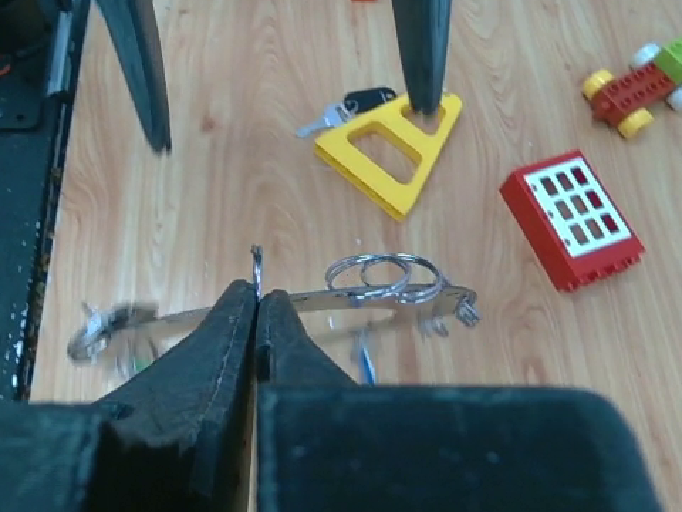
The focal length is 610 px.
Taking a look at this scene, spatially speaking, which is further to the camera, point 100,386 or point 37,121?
point 37,121

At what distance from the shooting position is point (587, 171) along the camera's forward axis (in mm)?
501

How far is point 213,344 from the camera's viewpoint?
10.3cm

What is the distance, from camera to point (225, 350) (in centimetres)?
10.1

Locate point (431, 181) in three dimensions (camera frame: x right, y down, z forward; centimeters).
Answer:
(7.4, -6.3, 51.7)

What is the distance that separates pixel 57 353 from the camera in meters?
0.419

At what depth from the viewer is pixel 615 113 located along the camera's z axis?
54.5 cm

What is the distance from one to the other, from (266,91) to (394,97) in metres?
0.114

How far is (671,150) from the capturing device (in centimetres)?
56.4

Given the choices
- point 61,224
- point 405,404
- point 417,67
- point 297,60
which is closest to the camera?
point 405,404

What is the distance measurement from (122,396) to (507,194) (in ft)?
1.530

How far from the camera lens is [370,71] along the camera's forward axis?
1.819 feet

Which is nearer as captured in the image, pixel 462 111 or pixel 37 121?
pixel 37 121

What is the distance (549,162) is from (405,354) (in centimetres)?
19.3

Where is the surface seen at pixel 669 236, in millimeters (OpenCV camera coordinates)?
(270, -17, 528)

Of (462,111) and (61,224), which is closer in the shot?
(61,224)

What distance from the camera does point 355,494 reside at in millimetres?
32

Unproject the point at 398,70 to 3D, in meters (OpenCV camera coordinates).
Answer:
(0.052, -0.171, 0.559)

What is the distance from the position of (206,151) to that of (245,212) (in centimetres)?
6.6

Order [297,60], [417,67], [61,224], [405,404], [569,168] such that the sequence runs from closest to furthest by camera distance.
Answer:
[405,404]
[417,67]
[61,224]
[569,168]
[297,60]

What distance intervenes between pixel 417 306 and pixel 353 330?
0.053 m

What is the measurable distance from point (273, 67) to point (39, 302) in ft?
0.926

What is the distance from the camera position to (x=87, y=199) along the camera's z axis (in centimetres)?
46.7
